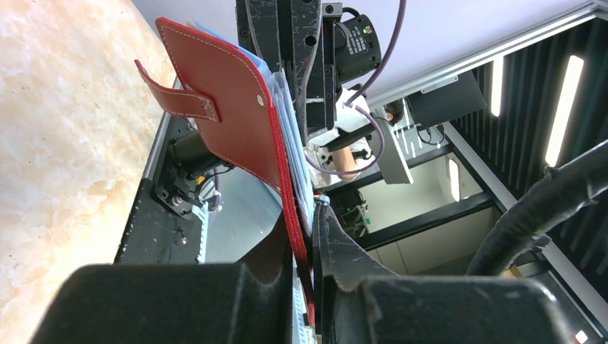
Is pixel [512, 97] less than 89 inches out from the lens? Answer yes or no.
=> no
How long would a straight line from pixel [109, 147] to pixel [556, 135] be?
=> The distance is about 130.8 inches.
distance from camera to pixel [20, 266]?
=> Roughly 8.6 inches from the viewpoint.
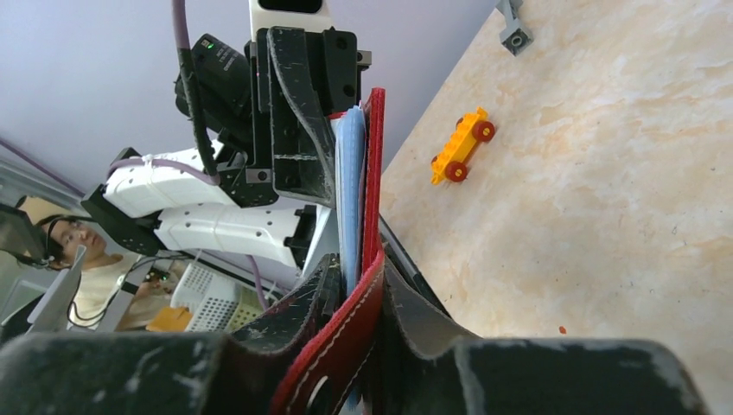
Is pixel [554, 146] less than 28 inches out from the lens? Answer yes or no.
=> yes
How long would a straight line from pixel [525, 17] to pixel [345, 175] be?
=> The distance is about 23.4 inches.
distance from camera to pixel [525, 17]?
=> Roughly 22.6 inches from the viewpoint.
